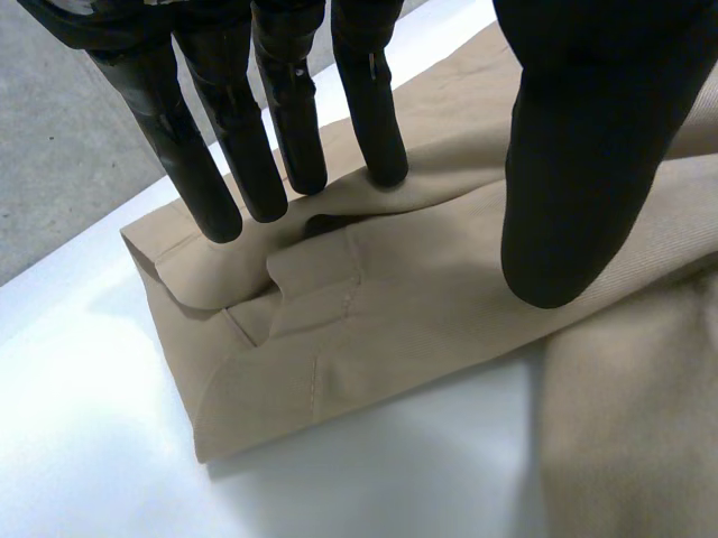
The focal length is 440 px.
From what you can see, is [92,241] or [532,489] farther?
[92,241]

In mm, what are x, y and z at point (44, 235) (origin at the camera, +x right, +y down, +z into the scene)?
(-318, -37, 440)

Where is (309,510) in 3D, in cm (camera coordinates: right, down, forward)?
(-1.4, 6.3, 11.6)

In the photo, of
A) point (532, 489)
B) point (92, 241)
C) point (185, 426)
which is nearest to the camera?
point (532, 489)

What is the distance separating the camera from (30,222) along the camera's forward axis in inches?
16.96

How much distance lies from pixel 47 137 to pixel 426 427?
0.480 m

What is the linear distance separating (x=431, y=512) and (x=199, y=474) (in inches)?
3.10

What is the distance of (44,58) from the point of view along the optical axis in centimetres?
41.6

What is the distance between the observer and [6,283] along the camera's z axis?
1.367ft

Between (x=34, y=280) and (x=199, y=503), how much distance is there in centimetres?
35.2

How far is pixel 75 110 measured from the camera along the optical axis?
0.439 m

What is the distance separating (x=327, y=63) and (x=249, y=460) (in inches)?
23.81

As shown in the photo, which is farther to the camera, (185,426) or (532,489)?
(185,426)

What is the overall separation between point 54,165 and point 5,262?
106 millimetres

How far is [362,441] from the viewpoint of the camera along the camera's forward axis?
0.413 feet

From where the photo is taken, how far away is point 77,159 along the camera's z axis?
448mm

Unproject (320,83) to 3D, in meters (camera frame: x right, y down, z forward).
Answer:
(-0.050, -0.237, 0.548)

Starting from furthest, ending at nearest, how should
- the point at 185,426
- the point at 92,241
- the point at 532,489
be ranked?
the point at 92,241 → the point at 185,426 → the point at 532,489

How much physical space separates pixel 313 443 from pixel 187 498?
44 millimetres

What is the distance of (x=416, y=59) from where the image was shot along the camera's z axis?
1.456ft

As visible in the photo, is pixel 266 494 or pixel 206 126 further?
pixel 206 126

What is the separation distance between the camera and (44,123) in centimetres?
42.5

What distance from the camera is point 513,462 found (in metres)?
0.106
